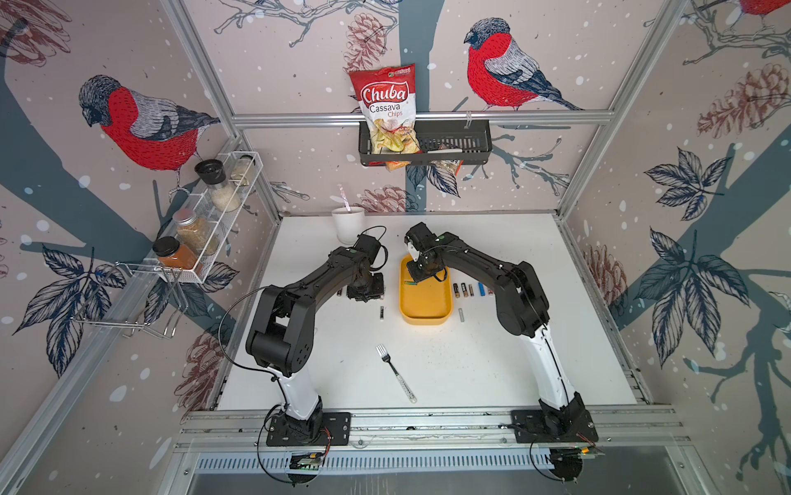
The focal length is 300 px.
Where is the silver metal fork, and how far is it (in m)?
(383, 354), 0.868 m
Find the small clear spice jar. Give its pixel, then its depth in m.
(244, 166), 0.884 m
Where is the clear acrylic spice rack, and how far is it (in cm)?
(222, 187), 77.1 cm
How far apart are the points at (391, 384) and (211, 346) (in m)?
0.534
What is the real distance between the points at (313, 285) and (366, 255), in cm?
19.0
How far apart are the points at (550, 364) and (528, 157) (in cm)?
77.1
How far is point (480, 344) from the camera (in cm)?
89.4
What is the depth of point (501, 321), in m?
0.631
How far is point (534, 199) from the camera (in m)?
1.230
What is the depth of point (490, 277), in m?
0.623
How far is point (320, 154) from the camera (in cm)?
109.2
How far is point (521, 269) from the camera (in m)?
0.604
